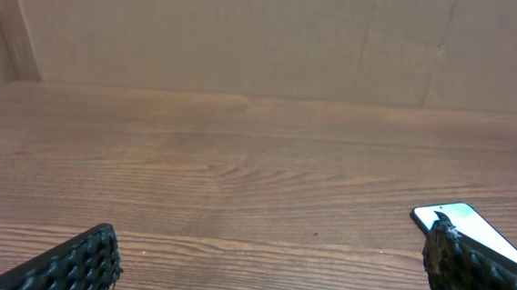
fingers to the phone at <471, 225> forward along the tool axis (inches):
7
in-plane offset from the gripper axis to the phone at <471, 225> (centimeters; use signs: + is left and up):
[-23, -16]
